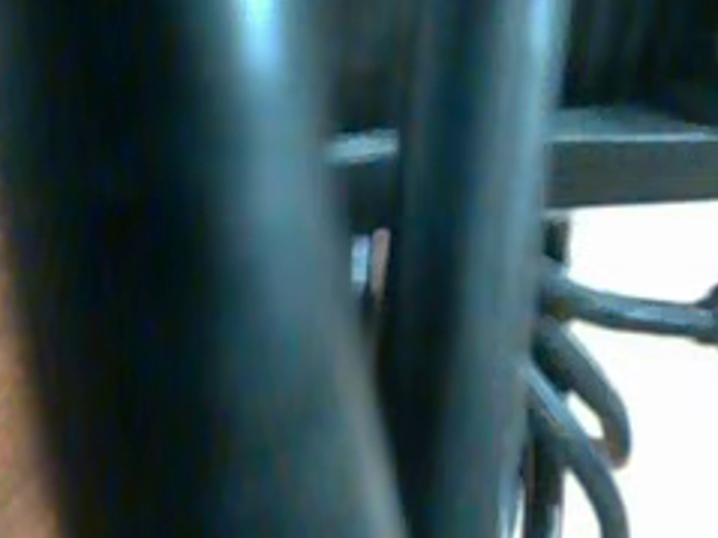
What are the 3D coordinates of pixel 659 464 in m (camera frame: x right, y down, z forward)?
(0.114, 0.073, 0.370)

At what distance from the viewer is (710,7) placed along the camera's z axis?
89 mm

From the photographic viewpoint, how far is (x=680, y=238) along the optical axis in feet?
1.311

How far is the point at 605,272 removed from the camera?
1.265 ft

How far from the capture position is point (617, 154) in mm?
95

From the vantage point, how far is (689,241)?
1.317 ft

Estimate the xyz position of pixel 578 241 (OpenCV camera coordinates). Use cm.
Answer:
(8.8, -1.1, 38.7)

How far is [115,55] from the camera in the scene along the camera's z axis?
48 mm

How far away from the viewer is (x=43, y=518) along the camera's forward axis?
30.4 cm

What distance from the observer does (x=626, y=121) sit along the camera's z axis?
9.5cm

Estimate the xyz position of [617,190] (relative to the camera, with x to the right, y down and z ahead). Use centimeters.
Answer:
(2.7, -0.8, 9.9)

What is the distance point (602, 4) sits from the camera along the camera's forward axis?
91 millimetres
